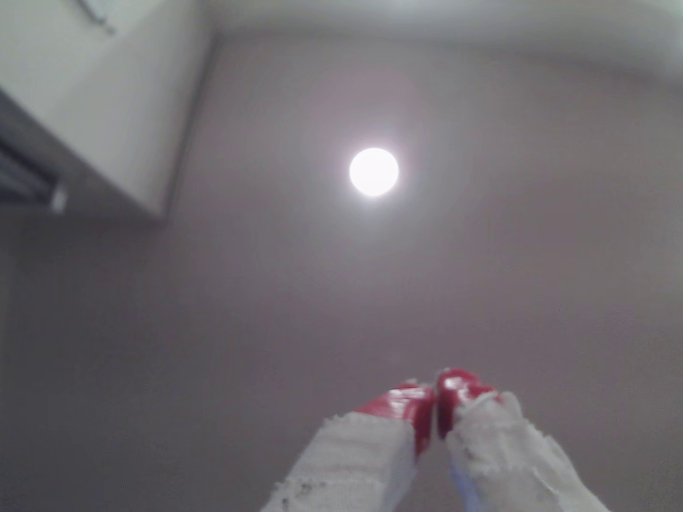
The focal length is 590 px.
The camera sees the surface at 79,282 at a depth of 111 cm.
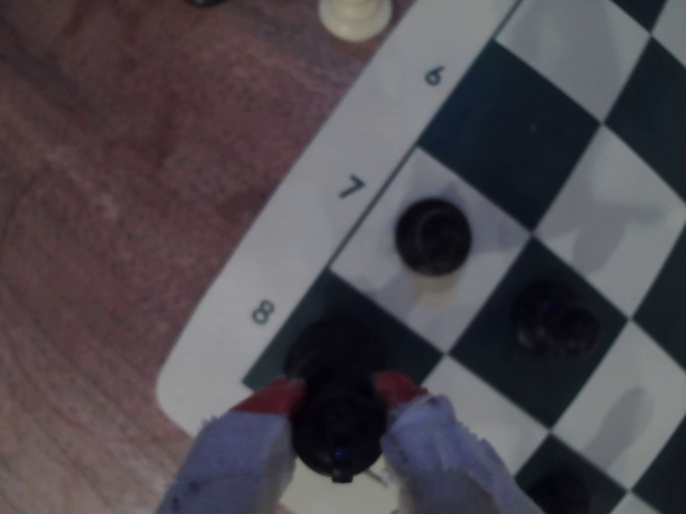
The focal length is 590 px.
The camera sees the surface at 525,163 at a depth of 14 cm.
